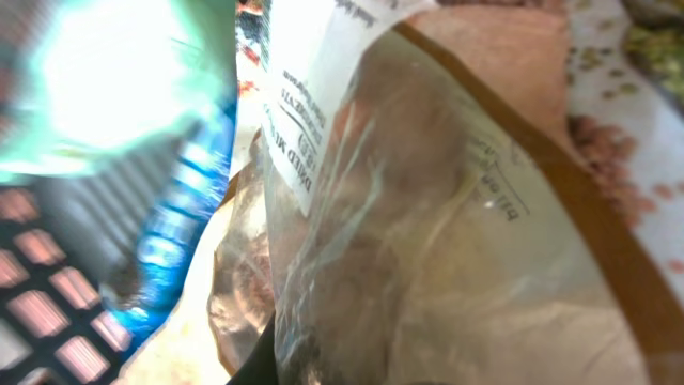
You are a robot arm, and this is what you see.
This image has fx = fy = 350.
* **point (59, 289) camera depth (cm):** 20
* **point (97, 336) camera depth (cm):** 21
* **depth of point (42, 299) (cm):** 19
